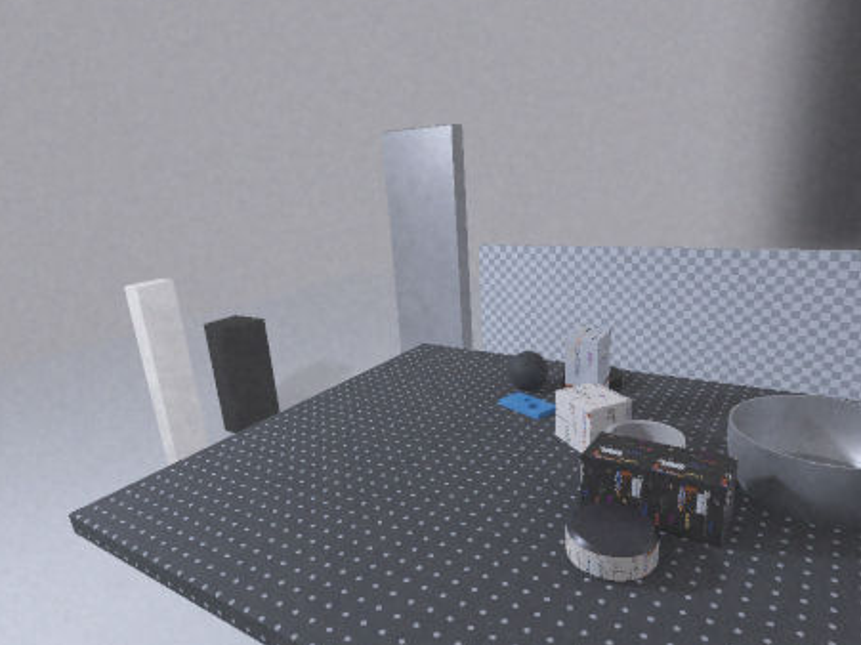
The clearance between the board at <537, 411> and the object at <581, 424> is 2.3 in.
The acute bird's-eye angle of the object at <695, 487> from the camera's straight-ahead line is 54°.
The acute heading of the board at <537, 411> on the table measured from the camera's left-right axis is 53°.
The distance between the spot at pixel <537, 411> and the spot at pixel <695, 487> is 13.3 in.
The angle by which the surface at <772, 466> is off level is 87°.
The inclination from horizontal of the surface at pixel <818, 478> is 88°.
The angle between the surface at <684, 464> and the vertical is 90°.
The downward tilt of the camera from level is 15°.
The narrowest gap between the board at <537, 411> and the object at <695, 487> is 7.6 in.
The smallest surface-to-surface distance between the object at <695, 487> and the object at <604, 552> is 0.7 in.
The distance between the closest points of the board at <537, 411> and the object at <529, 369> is 0.5 in.
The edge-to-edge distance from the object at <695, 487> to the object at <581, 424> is 2.4 in.
